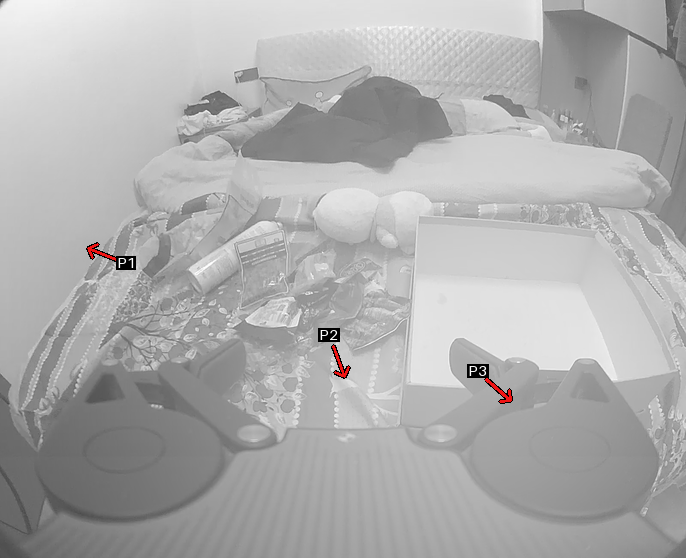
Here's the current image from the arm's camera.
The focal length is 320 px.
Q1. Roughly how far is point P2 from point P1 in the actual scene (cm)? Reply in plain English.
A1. Measured in 3D, the distance from point P2 to point P1 is 128.8 cm.

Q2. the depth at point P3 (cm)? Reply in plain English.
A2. The camera's distance to point P3 comes out to 6.8 cm.

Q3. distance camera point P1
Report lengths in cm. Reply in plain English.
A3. The camera's distance to point P1 comes out to 102.1 cm.

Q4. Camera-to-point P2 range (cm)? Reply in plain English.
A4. The range from the camera to point P2 is 39.0 cm.

